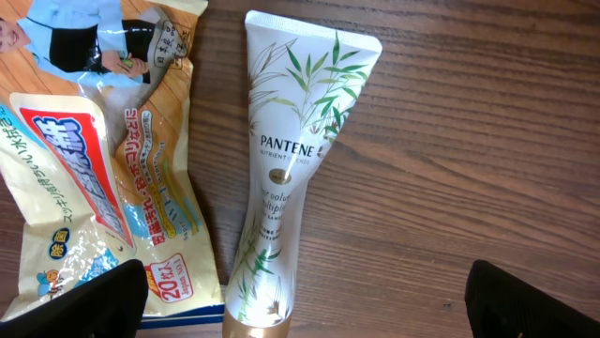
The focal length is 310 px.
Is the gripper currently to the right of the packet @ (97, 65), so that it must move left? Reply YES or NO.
YES

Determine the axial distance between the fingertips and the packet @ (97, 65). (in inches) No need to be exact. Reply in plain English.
In the pointing direction, the distance still to close between the jaws and the packet @ (97, 65) is 3 in.

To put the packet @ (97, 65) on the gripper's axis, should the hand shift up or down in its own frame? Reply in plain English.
To aim directly at the packet @ (97, 65), the end effector must shift, in its own frame, up.

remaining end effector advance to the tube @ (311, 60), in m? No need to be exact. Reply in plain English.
Looking down the gripper's axis, the fingertips are behind the tube @ (311, 60) by 0.10 m.

